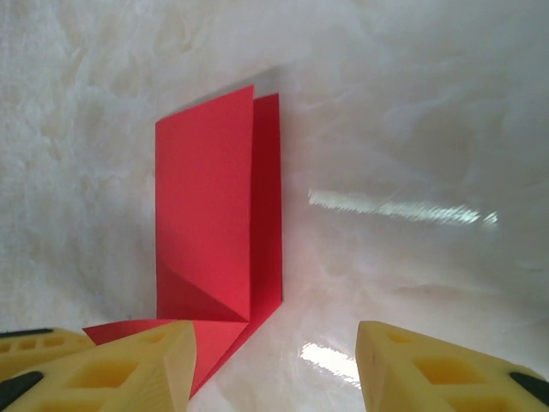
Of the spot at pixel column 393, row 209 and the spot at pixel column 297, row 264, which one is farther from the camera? spot at pixel column 297, row 264
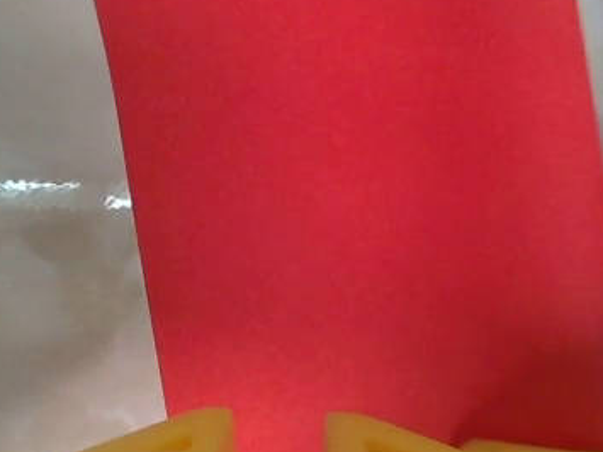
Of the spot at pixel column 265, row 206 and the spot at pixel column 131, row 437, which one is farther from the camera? spot at pixel column 265, row 206
